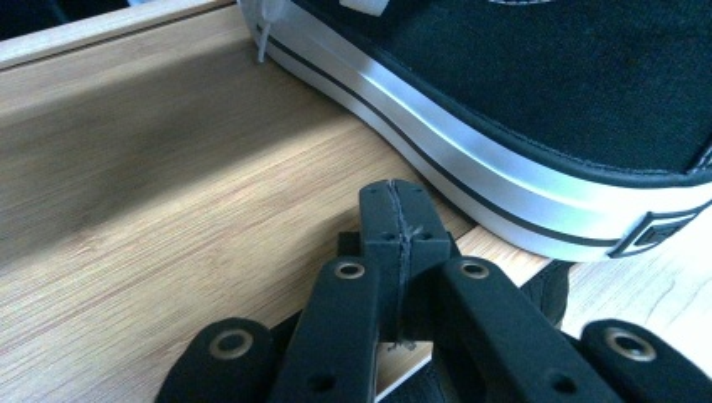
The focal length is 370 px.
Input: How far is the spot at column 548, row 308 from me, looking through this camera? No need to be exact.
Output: 0.21 meters.
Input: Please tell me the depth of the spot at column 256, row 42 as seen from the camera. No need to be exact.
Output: 0.18 meters.
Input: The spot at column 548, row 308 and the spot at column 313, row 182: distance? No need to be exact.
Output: 0.17 meters.
